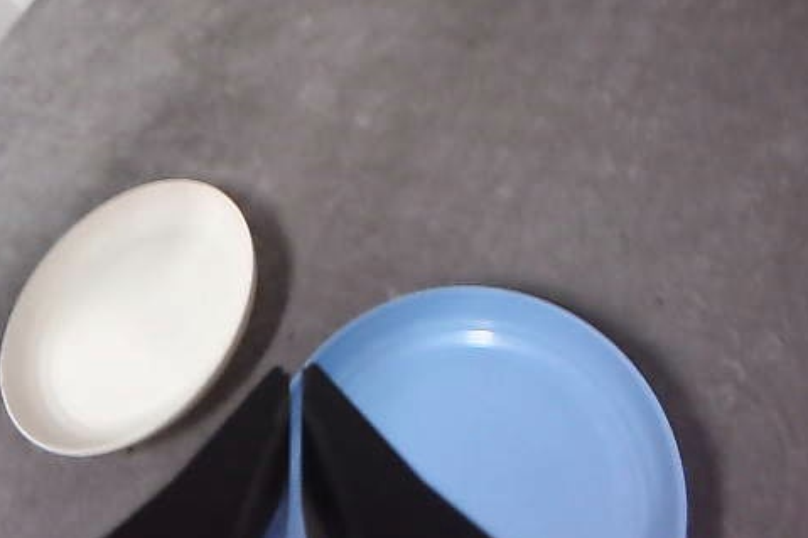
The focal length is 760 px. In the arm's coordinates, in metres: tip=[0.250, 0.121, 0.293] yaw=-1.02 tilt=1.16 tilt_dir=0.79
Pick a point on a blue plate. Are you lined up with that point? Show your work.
Blue plate: pixel (511, 405)
Spot straight below the gripper: below the picture
Gap right in the picture ≈ -0.014 m
Gap up in the picture ≈ 0.118 m
Picture right, in the arm's axes = (cos(yaw), sin(yaw)) = (cos(-1.02), sin(-1.02)) = (0.523, -0.852)
Picture up, in the arm's axes = (-sin(yaw), cos(yaw)) = (0.852, 0.523)
Move = gap right × picture right + gap up × picture up = -0.014 × (0.523, -0.852) + 0.118 × (0.852, 0.523) = (0.093, 0.074) m
Goal = tip + move = (0.250, 0.121) + (0.093, 0.074) = (0.343, 0.195) m
Length of the move = √(0.093² + 0.074²) = 0.119 m
Lined up (within 0.02 m)? 0.119 ≥ 0.02, so no
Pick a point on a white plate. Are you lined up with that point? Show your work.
White plate: pixel (127, 321)
Spot straight below the gripper: below the picture
Gap right in the picture ≈ -0.258 m
Gap up in the picture ≈ 0.233 m
Picture right, in the arm's axes = (cos(yaw), sin(yaw)) = (cos(-1.02), sin(-1.02)) = (0.523, -0.852)
Picture up, in the arm's axes = (-sin(yaw), cos(yaw)) = (0.852, 0.523)
Move = gap right × picture right + gap up × picture up = -0.258 × (0.523, -0.852) + 0.233 × (0.852, 0.523) = (0.064, 0.342) m
Goal = tip + move = (0.250, 0.121) + (0.064, 0.342) = (0.314, 0.463) m
Length of the move = √(0.064² + 0.342²) = 0.348 m
Lined up (within 0.02 m)? 0.348 ≥ 0.02, so no
